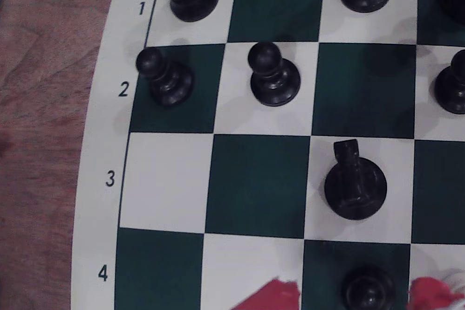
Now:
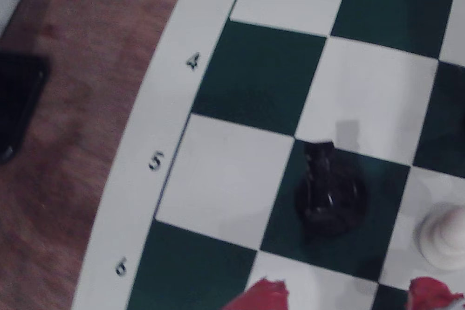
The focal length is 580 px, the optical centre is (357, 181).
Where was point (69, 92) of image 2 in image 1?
[20, 306]
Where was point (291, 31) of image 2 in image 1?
[176, 235]
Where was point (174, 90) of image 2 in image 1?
[99, 302]
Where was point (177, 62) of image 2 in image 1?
[94, 276]
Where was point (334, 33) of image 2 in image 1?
[212, 231]
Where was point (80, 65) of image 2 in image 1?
[21, 281]
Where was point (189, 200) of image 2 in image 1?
out of view
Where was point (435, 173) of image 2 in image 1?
out of view
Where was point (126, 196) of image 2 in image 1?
out of view
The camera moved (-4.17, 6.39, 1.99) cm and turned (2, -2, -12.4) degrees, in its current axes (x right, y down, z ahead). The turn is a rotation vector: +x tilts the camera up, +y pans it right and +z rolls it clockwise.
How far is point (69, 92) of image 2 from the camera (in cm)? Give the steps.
Same point in image 1: (20, 306)
Lens distortion: too large to triangulate
Depth ≈ 18.9 cm
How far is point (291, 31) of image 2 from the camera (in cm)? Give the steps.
Same point in image 1: (176, 235)
Lens distortion: too large to triangulate
Depth ≈ 18.8 cm
